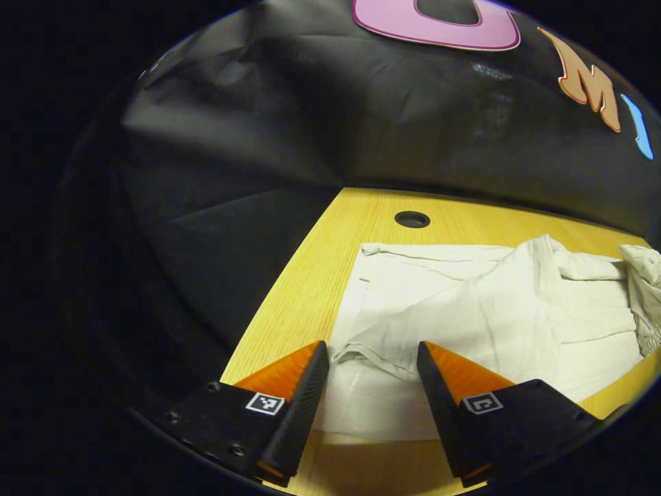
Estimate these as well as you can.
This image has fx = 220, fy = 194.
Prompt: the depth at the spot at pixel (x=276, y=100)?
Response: around 29.7 cm

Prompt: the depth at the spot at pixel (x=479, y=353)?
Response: around 11.8 cm

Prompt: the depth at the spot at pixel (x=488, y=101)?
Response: around 19.8 cm

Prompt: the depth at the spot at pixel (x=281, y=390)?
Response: around 8.6 cm

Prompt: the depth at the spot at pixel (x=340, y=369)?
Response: around 13.4 cm

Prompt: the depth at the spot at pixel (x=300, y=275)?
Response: around 23.4 cm

